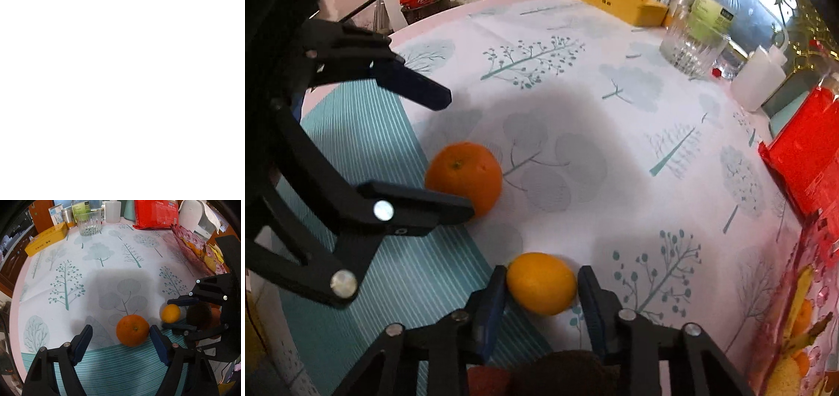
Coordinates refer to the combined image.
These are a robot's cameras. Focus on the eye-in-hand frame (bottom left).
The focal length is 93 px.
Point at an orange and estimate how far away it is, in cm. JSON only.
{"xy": [132, 329], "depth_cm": 10.7}
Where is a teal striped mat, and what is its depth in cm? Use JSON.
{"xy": [120, 362], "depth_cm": 12.1}
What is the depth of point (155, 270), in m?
0.19
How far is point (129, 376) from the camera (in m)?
0.11
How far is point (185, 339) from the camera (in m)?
0.09
